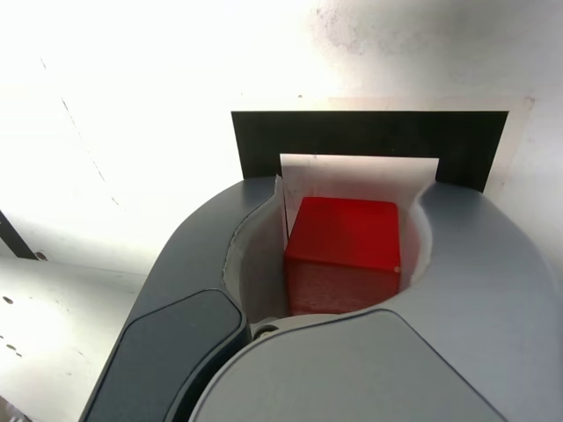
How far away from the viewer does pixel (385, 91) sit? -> 11.7 cm
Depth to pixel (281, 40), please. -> 11.5 cm
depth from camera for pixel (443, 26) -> 10.2 cm
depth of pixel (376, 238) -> 12.0 cm
